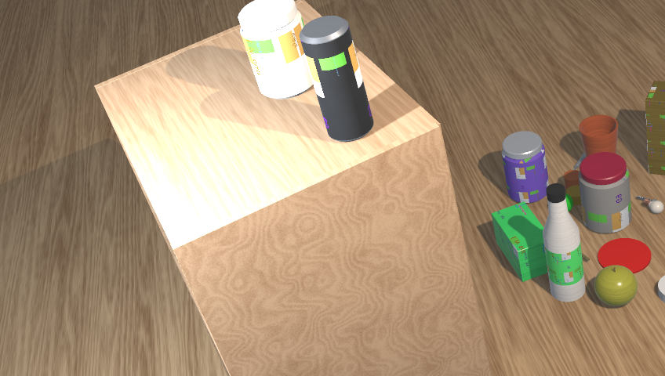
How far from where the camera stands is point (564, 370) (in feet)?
5.089

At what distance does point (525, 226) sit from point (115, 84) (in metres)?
0.801

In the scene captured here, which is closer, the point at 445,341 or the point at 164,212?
the point at 164,212

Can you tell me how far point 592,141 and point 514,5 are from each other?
2.531 ft

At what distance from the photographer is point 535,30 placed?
2392mm

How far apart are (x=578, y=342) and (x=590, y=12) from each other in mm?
1092

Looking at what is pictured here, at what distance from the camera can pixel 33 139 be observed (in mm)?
2564

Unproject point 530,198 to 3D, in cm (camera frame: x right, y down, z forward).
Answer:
(38.8, 2.1, 187.4)

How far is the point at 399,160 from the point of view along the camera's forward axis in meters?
1.041

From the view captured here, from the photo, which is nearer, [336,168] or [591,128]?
[336,168]

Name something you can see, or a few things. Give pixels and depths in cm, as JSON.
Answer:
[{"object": "box", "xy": [521, 240], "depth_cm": 170.1}, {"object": "coaster", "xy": [625, 254], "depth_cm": 171.4}]

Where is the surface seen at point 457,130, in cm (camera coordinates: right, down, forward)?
(28.0, -12.9, 213.8)

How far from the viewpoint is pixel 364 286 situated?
1.113 m

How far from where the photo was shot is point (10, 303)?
2033 millimetres

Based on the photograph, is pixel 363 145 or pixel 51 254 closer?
pixel 363 145

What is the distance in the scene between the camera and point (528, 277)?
1723mm

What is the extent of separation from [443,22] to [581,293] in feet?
3.549

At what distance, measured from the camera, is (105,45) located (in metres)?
2.915
